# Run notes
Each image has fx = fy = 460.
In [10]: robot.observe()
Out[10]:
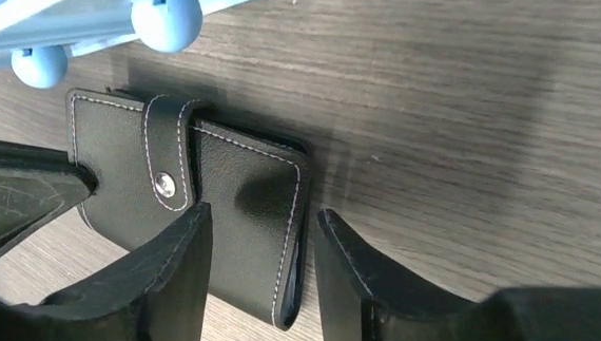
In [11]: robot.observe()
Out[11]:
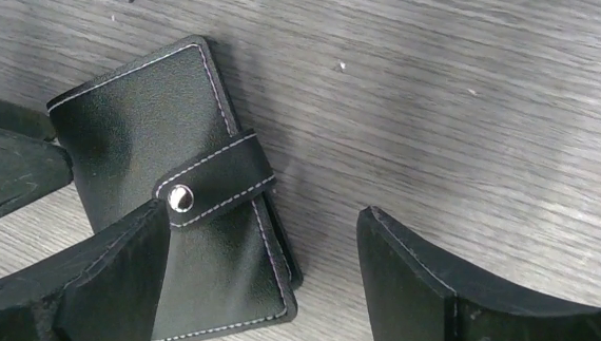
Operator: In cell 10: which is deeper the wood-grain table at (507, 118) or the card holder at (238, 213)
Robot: The card holder.
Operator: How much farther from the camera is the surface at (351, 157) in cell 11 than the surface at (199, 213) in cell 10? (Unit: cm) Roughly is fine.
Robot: 4 centimetres.
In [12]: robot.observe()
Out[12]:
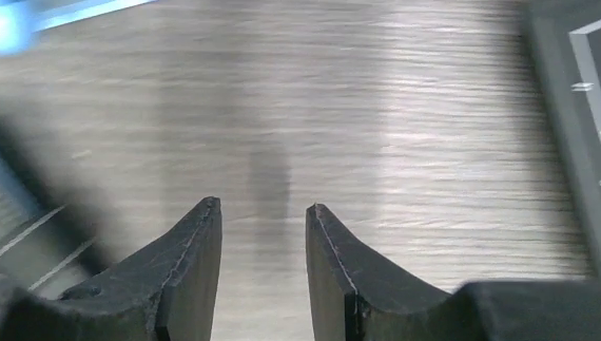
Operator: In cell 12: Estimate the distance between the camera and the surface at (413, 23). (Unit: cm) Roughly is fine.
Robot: Around 17 centimetres.
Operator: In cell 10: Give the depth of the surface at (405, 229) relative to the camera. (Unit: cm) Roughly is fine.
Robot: Around 15 centimetres.
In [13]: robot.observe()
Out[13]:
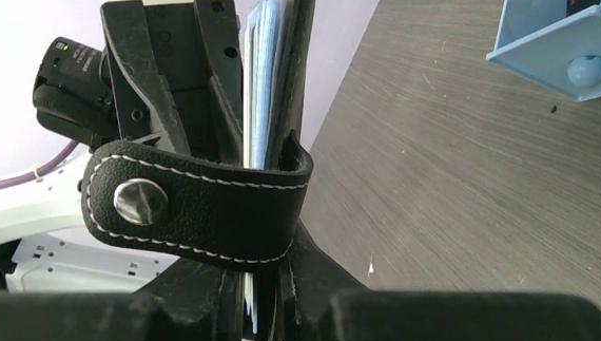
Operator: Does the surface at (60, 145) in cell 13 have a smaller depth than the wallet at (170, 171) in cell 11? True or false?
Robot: False.
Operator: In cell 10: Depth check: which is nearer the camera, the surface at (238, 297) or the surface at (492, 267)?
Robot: The surface at (492, 267).
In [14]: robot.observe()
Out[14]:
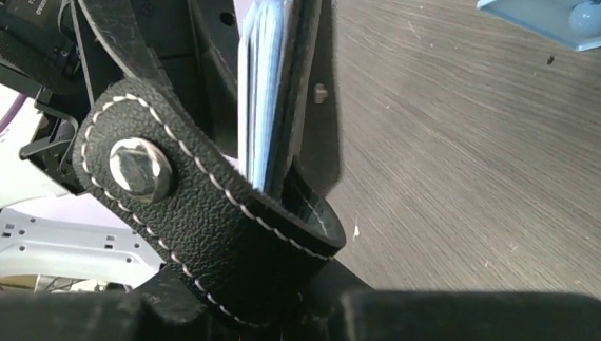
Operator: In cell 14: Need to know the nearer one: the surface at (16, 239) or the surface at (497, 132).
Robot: The surface at (497, 132).
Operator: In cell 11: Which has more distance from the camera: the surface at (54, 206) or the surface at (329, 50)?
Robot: The surface at (54, 206).
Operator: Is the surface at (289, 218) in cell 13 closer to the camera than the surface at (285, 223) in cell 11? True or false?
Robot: True.
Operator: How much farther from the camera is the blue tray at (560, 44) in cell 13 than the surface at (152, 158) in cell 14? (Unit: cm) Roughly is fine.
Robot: 18 centimetres.
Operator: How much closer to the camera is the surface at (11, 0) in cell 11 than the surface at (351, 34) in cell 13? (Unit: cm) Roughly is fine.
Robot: 57 centimetres.
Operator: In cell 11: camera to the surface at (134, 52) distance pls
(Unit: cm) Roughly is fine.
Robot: Around 18 centimetres.
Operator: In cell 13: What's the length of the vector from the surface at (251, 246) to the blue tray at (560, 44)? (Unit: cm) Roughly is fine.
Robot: Around 24 centimetres.
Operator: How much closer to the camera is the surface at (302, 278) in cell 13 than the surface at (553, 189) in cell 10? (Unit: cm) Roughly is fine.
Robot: 3 centimetres.
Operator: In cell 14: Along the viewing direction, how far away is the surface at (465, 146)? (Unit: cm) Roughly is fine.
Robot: Around 35 centimetres.
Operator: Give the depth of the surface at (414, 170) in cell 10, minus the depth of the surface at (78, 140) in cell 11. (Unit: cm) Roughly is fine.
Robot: -3 centimetres.
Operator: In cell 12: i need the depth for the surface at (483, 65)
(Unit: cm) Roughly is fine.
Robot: Around 18 centimetres.
